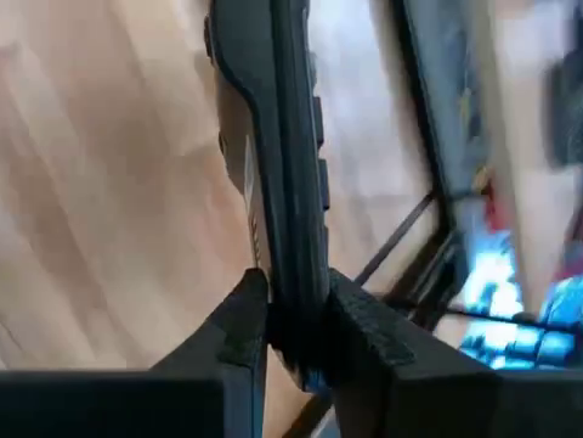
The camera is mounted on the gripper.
Question: What's the depth to point [347, 228]?
Answer: That's 313 mm.

Question: Compare the depth of point [371, 376] and point [328, 23]. Which is farther?
Answer: It would be point [328, 23].

Question: Estimate how far from the lens point [426, 86] is.
Answer: Approximately 401 mm.

Question: How much further from the camera does point [13, 236] appear to be than point [305, 181]?
Answer: 73 mm farther.

Question: Tell me the distance between the camera and point [140, 253].
Answer: Around 193 mm.

